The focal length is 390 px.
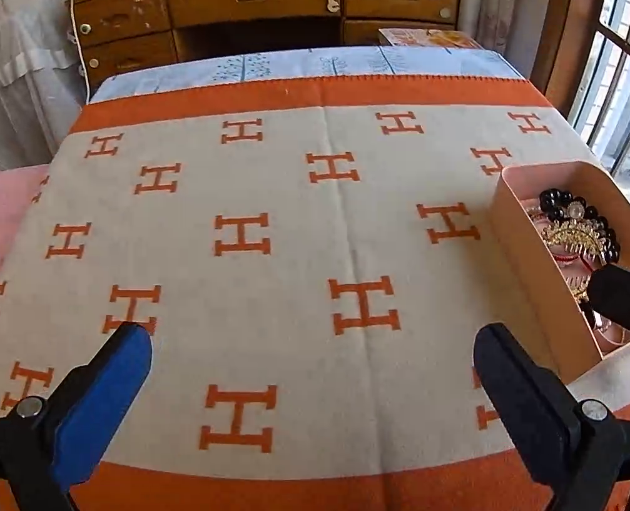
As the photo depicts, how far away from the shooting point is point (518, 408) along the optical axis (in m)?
0.08

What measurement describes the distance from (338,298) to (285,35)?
1002mm

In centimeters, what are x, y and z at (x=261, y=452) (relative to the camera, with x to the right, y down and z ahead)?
(-3.1, 12.1, 21.2)

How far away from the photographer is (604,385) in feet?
0.71

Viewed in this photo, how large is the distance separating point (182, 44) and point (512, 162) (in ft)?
3.36

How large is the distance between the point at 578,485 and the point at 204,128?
1.456ft

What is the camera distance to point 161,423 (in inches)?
8.69

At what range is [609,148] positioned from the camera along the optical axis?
3.580 feet

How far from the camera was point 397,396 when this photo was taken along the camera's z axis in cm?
23.1

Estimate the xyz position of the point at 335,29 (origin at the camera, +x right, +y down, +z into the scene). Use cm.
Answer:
(6.3, -65.6, 98.3)

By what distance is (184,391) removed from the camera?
23.5cm

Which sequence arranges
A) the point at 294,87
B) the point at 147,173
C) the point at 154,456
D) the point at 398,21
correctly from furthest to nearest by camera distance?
1. the point at 398,21
2. the point at 294,87
3. the point at 147,173
4. the point at 154,456

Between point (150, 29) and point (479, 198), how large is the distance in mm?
1058

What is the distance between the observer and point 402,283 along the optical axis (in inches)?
11.07

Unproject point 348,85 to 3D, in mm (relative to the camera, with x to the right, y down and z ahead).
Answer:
(43, -216, 457)

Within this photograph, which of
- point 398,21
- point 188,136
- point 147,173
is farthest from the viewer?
point 398,21

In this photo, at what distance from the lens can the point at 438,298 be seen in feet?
0.90

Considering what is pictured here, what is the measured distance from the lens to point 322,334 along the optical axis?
0.851 feet

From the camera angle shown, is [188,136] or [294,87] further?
[294,87]

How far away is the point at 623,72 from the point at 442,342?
2.742 feet

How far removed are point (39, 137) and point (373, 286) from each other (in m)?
1.35

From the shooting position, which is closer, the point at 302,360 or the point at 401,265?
the point at 302,360
